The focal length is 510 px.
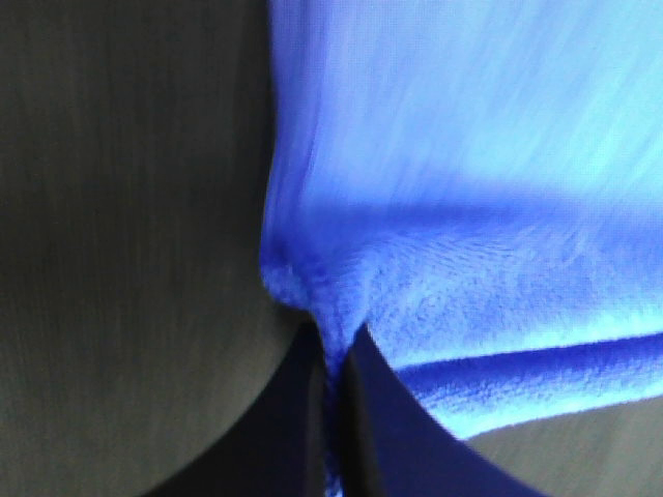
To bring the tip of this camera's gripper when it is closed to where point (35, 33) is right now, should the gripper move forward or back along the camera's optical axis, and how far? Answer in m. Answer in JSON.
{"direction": "back", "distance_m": 0.020}

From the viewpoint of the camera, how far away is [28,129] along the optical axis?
107 millimetres

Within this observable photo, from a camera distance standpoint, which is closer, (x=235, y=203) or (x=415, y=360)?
(x=235, y=203)

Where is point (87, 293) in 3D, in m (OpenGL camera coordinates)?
(-0.058, -0.016, -0.123)

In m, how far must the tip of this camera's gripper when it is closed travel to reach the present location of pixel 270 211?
0.039

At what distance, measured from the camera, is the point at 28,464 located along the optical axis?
13.2cm

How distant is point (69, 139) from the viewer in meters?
0.110

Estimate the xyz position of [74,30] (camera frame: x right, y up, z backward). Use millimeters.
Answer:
(-51, 39, -103)

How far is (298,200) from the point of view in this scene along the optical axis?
0.127 metres

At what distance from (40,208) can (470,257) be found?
110mm

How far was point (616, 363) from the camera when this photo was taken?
0.173 meters

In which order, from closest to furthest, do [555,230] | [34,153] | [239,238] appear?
[34,153]
[239,238]
[555,230]

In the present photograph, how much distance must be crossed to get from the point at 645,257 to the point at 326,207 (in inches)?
4.27

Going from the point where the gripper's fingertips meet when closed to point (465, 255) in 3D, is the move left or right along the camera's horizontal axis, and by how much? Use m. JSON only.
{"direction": "right", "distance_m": 0.039}

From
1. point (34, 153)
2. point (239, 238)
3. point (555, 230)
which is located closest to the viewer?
point (34, 153)

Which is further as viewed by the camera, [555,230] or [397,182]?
[555,230]

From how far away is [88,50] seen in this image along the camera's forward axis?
0.105 meters

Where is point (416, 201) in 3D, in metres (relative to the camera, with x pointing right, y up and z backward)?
(0.024, 0.007, -0.139)

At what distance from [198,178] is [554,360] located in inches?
5.02

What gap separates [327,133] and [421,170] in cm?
2.9

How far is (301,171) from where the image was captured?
0.125 m

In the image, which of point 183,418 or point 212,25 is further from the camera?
point 183,418

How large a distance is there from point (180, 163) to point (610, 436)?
206mm

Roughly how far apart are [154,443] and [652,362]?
163mm

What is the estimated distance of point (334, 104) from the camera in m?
0.121

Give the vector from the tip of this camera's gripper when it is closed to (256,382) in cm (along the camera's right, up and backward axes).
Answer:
(-2.1, -1.3, -2.7)

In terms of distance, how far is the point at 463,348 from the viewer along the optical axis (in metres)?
0.154
